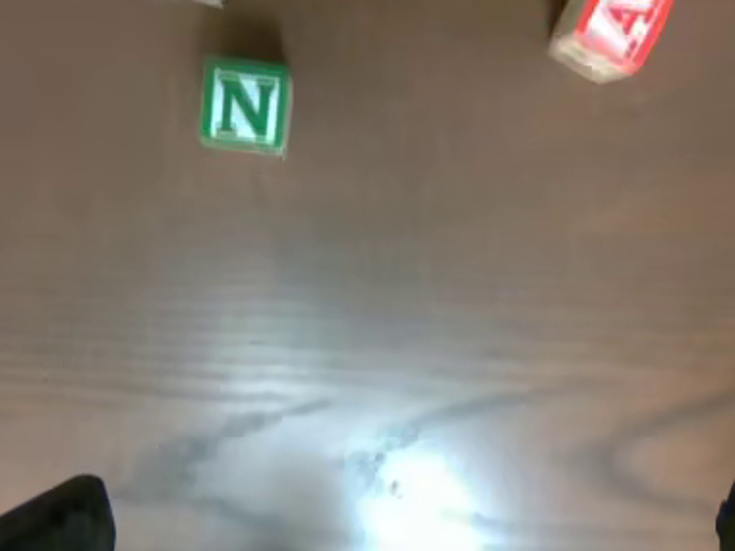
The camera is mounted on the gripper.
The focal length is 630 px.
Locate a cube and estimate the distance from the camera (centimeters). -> x=612, y=20, 23.2 centimetres
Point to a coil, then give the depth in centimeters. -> The camera can't see the coil from here.
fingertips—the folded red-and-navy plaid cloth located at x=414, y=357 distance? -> The camera can't see the folded red-and-navy plaid cloth from here.
